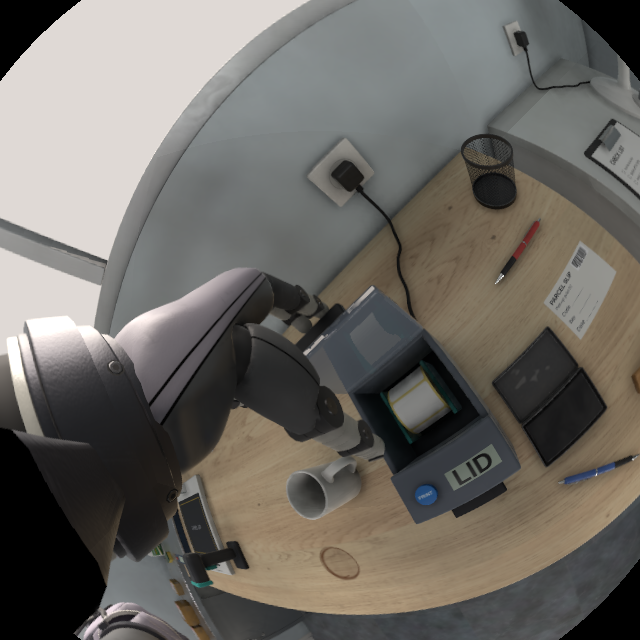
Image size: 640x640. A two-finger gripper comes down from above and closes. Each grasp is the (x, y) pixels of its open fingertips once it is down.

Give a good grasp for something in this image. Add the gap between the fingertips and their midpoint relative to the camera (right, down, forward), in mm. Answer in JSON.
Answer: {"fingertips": [[512, 239], [532, 255]], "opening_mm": 40, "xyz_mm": [296, -107, 252]}

